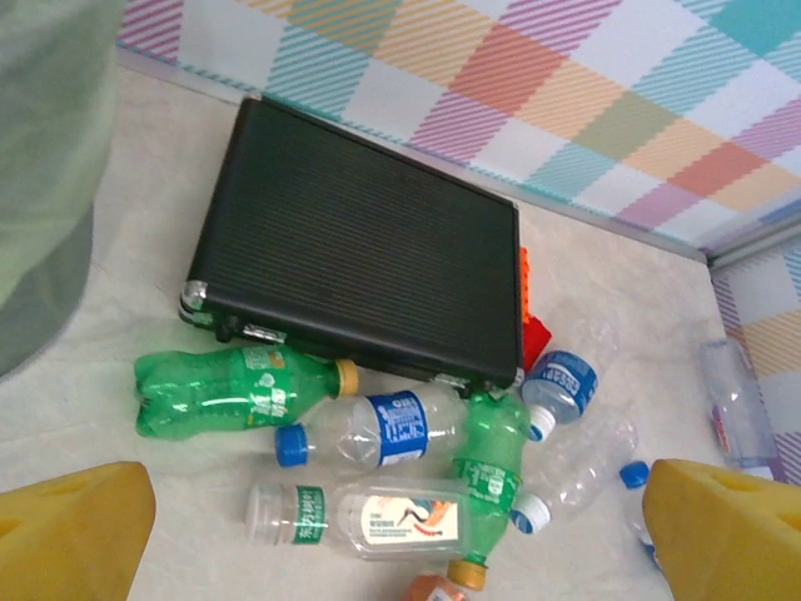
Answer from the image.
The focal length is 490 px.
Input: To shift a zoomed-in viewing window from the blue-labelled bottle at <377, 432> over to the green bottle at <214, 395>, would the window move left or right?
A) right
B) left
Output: B) left
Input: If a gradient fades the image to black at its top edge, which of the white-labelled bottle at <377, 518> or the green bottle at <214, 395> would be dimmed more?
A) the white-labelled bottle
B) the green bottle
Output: B) the green bottle
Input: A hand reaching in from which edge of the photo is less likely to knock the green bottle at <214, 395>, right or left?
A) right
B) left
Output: A) right
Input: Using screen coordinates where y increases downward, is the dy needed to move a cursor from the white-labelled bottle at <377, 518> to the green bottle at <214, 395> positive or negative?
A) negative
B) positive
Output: A) negative
